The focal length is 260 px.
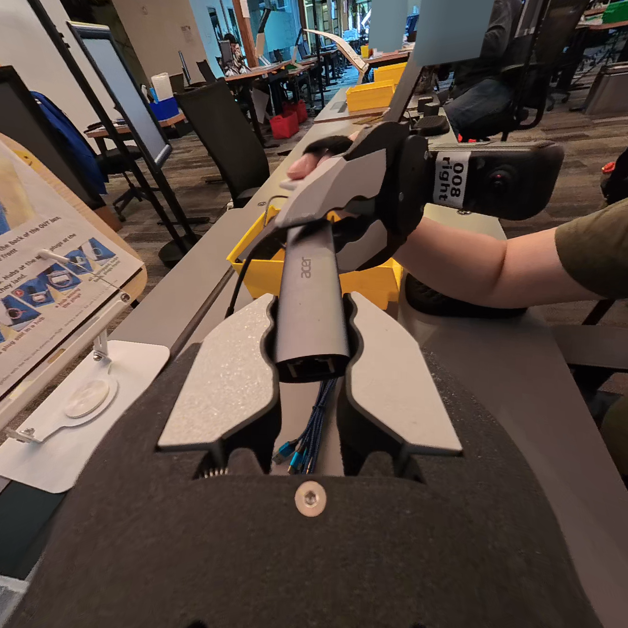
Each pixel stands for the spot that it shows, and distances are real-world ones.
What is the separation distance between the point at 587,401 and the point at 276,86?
18.011ft

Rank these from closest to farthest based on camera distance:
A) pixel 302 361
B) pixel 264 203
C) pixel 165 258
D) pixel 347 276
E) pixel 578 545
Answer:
pixel 302 361, pixel 578 545, pixel 347 276, pixel 264 203, pixel 165 258

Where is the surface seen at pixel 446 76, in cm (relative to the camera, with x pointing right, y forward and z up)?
(95.4, 189.6, 171.0)

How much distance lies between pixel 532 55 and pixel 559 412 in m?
2.134

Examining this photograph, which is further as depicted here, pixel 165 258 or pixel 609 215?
pixel 165 258

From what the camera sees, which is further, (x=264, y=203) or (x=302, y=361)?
(x=264, y=203)

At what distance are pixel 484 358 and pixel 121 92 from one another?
1.067 meters

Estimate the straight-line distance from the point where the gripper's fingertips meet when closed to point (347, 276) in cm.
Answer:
28.6

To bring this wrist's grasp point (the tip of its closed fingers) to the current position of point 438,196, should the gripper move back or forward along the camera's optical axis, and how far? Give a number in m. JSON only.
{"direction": "forward", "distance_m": 0.076}

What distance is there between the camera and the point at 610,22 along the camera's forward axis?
8.539 ft

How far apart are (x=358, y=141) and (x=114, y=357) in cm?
52.3

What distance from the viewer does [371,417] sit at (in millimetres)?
68

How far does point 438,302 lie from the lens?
0.422m

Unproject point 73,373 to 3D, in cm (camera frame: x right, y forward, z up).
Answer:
(-41.5, 45.5, -10.3)

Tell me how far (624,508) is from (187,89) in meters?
3.394

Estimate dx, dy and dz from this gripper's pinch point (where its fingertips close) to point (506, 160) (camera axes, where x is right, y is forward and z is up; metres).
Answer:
(0.123, 0.022, 0.089)

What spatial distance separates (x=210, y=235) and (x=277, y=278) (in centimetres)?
41.3

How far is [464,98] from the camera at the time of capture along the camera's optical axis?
161.5 centimetres

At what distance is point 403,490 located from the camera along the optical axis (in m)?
0.051

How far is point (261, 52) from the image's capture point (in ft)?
12.129

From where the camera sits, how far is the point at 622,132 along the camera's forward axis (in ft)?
8.228

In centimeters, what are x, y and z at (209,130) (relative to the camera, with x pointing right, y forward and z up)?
(-47.5, 119.3, 83.0)

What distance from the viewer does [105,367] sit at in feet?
1.479

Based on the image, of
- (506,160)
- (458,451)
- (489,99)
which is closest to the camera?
(458,451)

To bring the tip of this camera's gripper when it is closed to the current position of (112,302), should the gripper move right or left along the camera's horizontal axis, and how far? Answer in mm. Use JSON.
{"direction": "left", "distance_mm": 264}

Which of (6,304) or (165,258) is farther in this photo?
(165,258)

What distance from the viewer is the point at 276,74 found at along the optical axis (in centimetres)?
391.1
